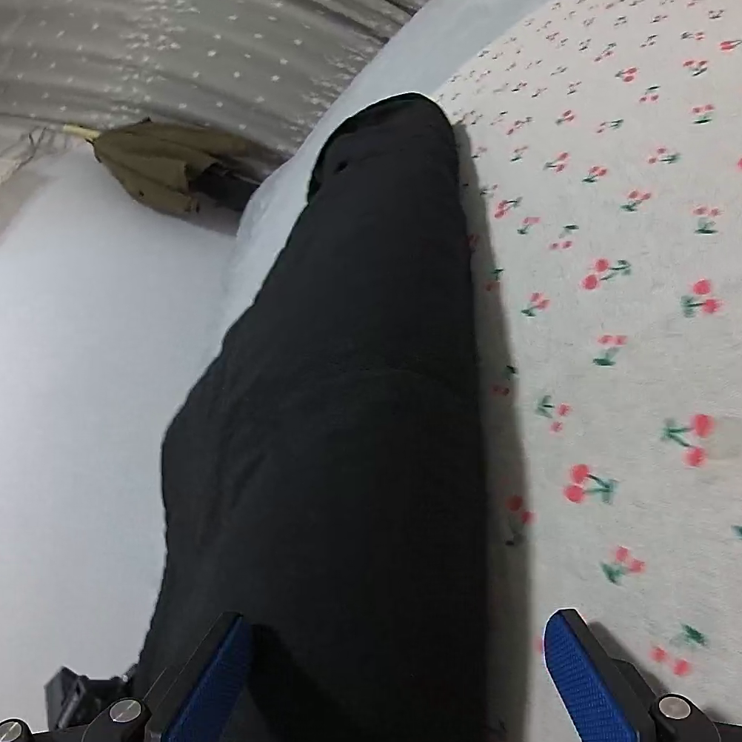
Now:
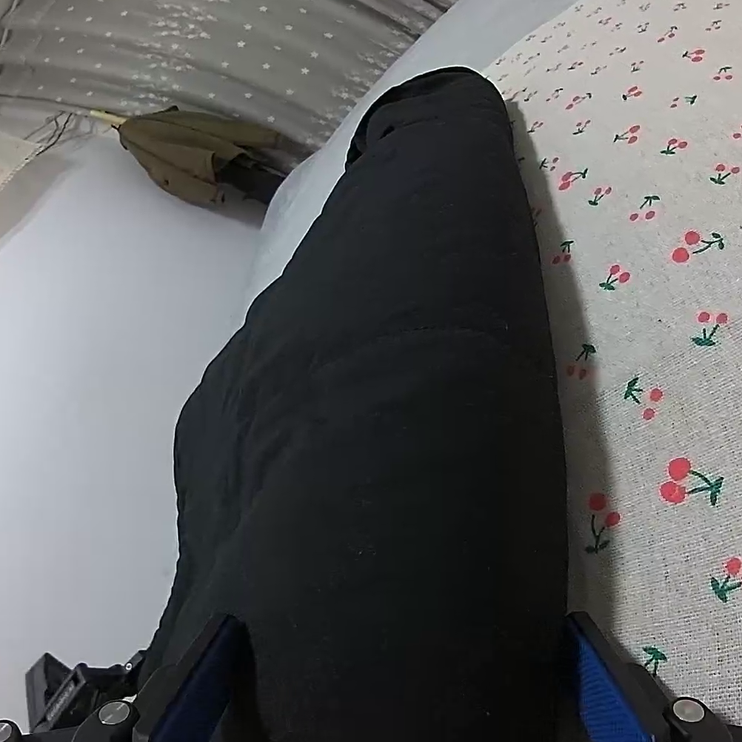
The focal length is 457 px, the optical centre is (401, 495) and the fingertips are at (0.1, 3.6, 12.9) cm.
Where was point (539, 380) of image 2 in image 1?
[462, 408]
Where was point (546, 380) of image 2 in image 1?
[468, 408]
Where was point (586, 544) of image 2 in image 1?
[507, 539]
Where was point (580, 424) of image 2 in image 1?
[502, 436]
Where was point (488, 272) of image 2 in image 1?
[412, 314]
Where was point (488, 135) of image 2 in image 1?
[427, 171]
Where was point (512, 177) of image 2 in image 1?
[450, 211]
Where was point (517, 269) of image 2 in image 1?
[442, 309]
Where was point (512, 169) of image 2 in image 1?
[451, 201]
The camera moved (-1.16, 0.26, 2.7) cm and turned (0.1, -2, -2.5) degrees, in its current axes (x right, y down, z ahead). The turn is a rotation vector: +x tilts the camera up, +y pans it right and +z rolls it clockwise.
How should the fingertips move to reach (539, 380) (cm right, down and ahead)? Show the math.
In image 1: (462, 408)
Lens distortion: too large to triangulate
Depth ≈ 11.3 cm
Right of the camera ≈ 3.6 cm
Down from the camera ≈ -3.0 cm
From the fingertips = (right, down, depth) - fingertips = (3.6, -3.0, 11.3) - (0.1, 3.6, 12.9) = (3.5, -6.6, -1.6) cm
Between the fingers? no
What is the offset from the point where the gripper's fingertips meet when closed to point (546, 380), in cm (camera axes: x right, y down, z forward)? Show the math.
In image 1: (468, 408)
Lens distortion: too large to triangulate
Depth ≈ 11.5 cm
Right of the camera ≈ 3.9 cm
Down from the camera ≈ -3.0 cm
From the fingertips = (right, down, depth) - fingertips = (3.9, -3.0, 11.5) - (0.1, 3.6, 12.9) = (3.8, -6.6, -1.4) cm
Between the fingers? no
